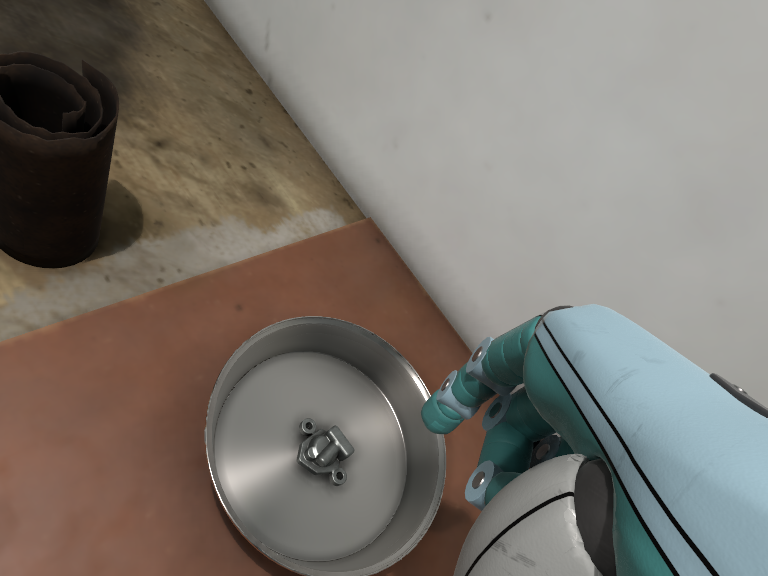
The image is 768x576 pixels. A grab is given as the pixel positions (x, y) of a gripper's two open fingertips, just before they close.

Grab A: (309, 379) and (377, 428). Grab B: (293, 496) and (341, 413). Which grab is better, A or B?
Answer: B

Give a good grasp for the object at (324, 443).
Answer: [[304, 491], [335, 419]]

